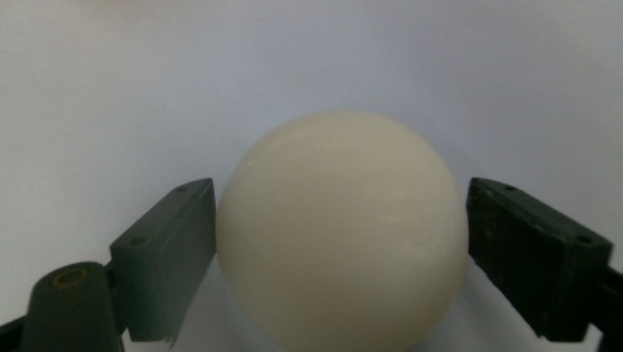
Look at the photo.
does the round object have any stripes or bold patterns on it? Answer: no, its surface looks plain and mostly smooth.
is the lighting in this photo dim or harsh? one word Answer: dim
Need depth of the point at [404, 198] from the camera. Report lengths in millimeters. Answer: 69
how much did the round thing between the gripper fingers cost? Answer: i can't tell what it cost from a photo.
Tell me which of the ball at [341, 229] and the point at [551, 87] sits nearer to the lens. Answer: ball at [341, 229]
